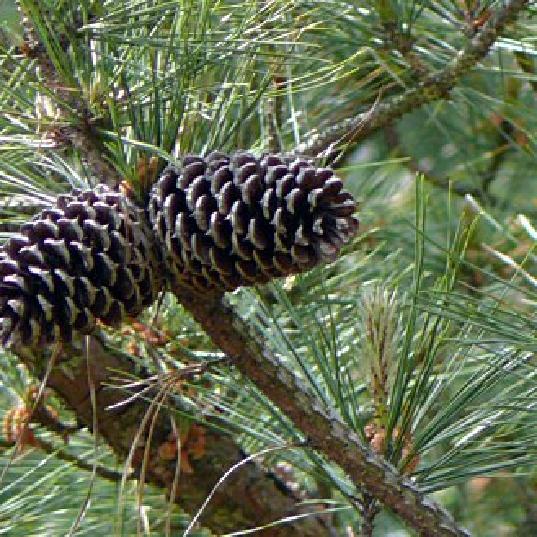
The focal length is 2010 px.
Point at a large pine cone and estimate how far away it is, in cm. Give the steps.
Pixel: (248, 217)
Edges: (152, 222), (355, 211)
Size in pixels = sqrt((355 - 152)^2 + (222 - 211)^2) = 203 px
Physical size ≈ 8.5 cm
Depth = focal length * physical size / size in pixels = 2010 * 8.5 / 203 = 84.2 cm
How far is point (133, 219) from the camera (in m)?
0.858
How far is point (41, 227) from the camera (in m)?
0.842
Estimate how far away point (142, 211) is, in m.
0.865
